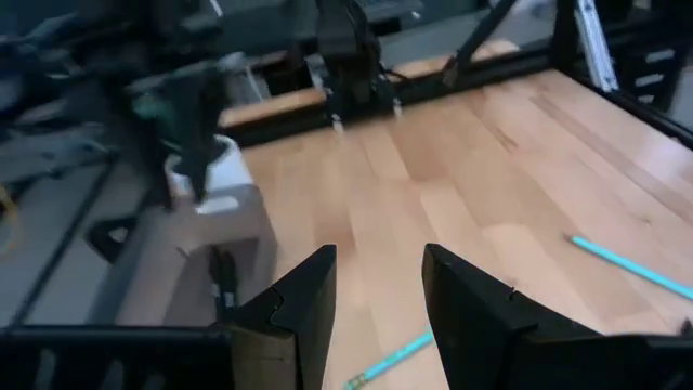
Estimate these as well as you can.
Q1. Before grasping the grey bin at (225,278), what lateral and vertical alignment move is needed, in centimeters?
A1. The alignment correction needed for the grey bin at (225,278) in the gripper's own frame is 15.2 centimeters to the left and 16.7 centimeters down.

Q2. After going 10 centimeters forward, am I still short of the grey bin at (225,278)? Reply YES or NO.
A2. YES

